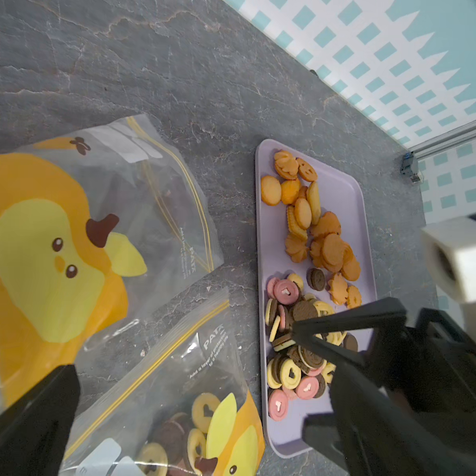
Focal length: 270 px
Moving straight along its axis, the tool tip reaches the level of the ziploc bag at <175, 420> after 0.07 m.
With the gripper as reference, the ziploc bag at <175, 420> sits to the left.
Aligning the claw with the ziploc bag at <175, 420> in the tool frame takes 0.02 m left and 0.15 m down.
